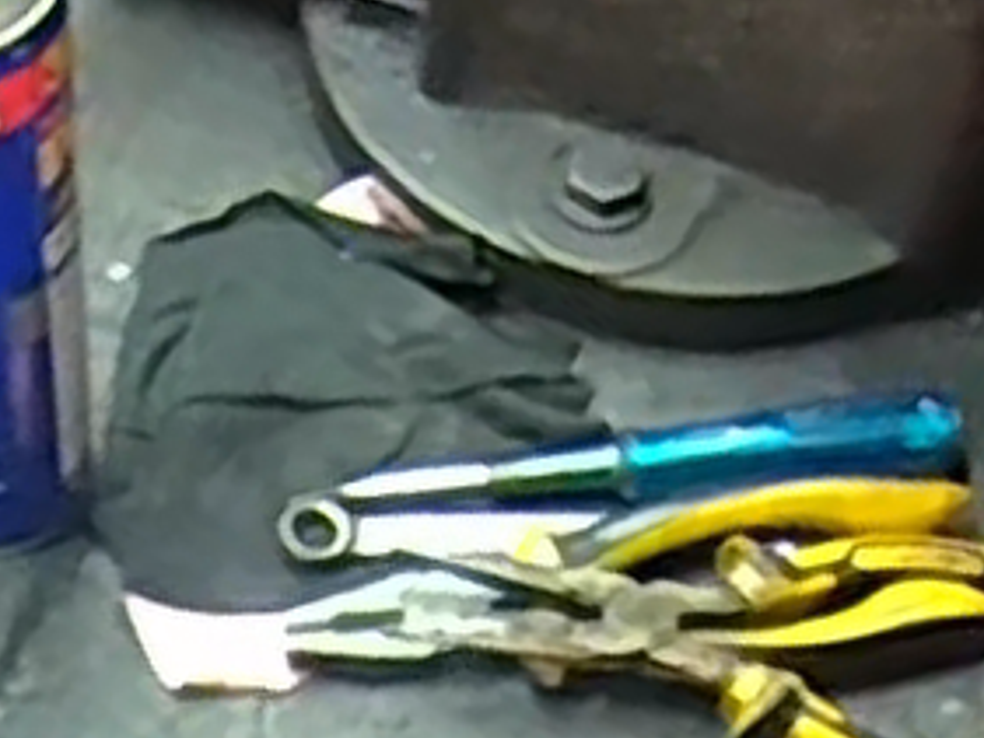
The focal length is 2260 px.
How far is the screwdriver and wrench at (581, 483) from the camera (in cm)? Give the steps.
Opposite edges: (275, 526), (964, 427)
Real span across the line of sight ≈ 21.0 cm
Apparent span = sqrt((964 - 275)^2 + (526 - 427)^2) = 696 px
Distance from the camera = focal length * real span / apparent span = 2260 * 21.0 / 696 = 68.2 cm
